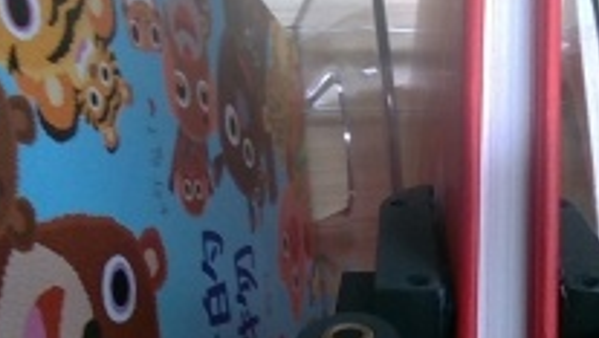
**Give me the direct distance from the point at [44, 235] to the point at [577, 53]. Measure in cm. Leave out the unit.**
19

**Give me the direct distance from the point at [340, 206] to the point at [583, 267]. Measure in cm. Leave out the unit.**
23

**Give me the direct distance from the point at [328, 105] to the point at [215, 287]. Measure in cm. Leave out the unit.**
18

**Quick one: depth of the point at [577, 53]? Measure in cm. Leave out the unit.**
22

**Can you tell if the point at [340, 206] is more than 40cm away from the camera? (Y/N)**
N

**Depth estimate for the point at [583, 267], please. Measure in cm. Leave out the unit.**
8

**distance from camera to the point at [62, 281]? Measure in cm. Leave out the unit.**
10

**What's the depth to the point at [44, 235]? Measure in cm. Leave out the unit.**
9

